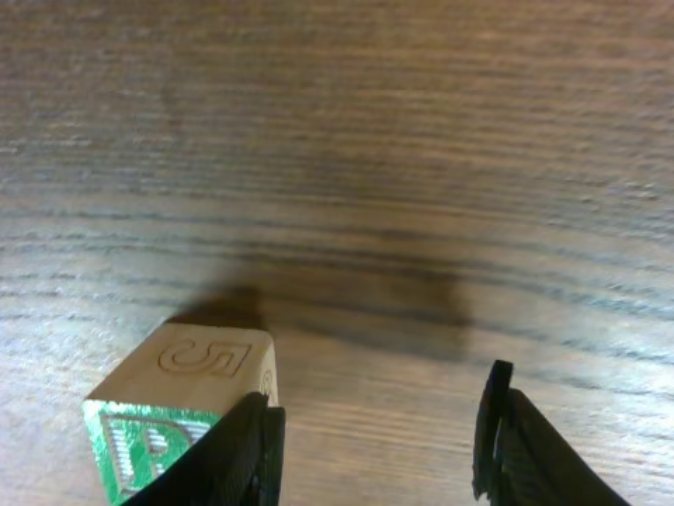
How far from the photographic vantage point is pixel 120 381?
100 mm

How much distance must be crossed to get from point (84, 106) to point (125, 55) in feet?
0.050

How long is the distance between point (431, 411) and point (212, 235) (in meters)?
0.070

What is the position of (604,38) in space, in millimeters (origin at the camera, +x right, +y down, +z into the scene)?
(49, -39, 80)

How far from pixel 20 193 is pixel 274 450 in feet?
0.279

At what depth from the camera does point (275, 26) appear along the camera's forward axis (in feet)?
0.289

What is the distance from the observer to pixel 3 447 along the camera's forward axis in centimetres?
14.6

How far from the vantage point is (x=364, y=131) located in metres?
0.093

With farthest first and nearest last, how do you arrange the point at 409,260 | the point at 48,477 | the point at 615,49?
1. the point at 48,477
2. the point at 409,260
3. the point at 615,49

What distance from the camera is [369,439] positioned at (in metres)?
0.122

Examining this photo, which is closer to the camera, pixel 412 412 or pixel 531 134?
pixel 531 134

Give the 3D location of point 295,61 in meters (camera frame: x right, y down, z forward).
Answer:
(-0.008, -0.038, 0.090)

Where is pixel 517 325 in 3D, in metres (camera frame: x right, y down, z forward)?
(0.042, 0.017, 0.103)

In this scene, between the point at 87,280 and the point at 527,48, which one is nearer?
the point at 527,48

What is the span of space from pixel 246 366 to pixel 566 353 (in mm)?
74

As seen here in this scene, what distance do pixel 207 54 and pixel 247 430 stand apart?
73mm

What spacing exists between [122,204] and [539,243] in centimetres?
9.4

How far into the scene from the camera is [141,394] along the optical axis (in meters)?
0.096

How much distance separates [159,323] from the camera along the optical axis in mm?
119

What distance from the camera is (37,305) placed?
123 mm

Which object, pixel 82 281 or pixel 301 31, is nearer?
pixel 301 31

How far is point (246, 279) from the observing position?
11.0cm

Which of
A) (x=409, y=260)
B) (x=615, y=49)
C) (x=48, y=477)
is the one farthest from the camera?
(x=48, y=477)
